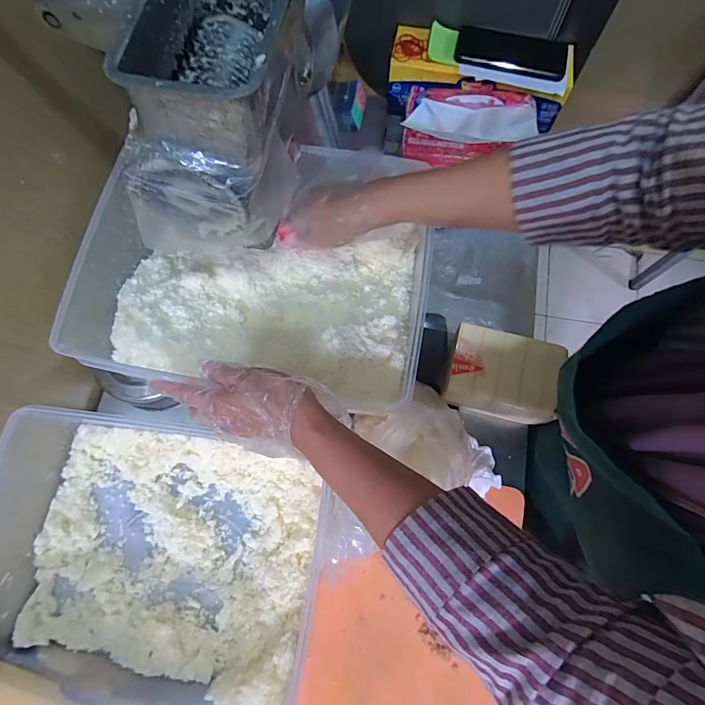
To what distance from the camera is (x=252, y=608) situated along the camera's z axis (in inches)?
18.93

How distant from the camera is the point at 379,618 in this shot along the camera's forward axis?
0.503 metres

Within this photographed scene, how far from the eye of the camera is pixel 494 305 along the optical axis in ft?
1.959

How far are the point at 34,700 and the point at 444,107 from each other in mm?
858

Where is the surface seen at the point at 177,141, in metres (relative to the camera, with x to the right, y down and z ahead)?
(-0.120, -0.145, 0.279)

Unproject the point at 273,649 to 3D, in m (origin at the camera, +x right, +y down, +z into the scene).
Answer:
(-0.083, 0.314, 0.430)

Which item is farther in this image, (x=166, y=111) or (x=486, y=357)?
(x=486, y=357)

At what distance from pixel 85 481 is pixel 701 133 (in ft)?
2.326

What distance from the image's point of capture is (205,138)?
0.273m

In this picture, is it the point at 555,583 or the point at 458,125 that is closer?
the point at 555,583

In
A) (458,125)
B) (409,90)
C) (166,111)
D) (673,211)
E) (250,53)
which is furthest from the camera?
(409,90)

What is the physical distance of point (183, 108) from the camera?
250 millimetres

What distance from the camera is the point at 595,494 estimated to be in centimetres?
30.9

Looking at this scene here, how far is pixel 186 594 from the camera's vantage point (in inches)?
19.85

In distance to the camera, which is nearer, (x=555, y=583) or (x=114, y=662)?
(x=555, y=583)

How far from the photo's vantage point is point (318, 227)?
1.408 feet

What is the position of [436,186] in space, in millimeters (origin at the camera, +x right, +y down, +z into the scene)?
(78, -154, 377)

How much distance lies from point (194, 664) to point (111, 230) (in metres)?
0.506

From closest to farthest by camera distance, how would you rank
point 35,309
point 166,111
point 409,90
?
point 166,111, point 35,309, point 409,90

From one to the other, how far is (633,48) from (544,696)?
5.664 ft

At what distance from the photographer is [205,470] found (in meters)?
0.539

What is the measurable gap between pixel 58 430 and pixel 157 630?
270 mm

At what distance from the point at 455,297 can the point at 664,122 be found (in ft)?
1.102
